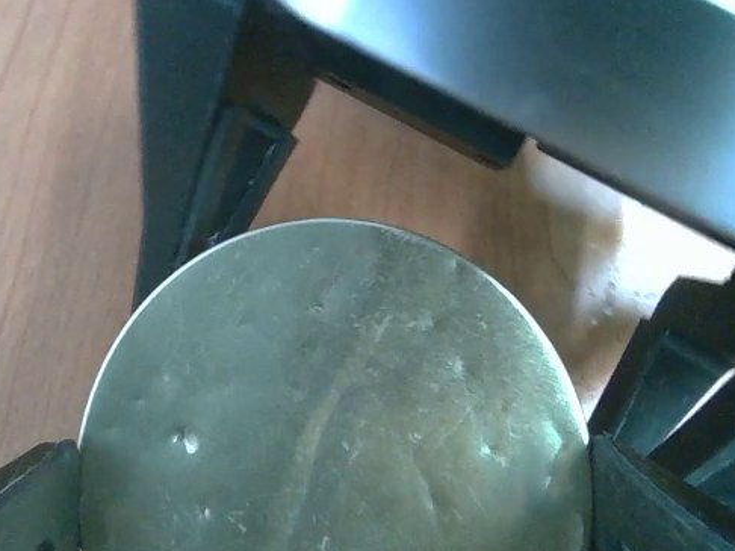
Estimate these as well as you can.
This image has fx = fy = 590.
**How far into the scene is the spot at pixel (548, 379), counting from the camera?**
9.5 cm or so.

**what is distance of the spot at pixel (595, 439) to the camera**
About 9.3 cm from the camera.

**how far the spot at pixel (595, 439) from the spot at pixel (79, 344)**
The distance is about 13.3 cm.

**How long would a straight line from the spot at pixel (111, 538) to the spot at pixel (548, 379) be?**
I'd say 7.3 cm.

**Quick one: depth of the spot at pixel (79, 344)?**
That's 16.0 cm.

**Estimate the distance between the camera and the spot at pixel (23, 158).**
The camera is 16.8 cm from the spot at pixel (23, 158).

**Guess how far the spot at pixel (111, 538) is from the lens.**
It's 9.0 cm away.

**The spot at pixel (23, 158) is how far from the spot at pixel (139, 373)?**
I get 11.0 cm.

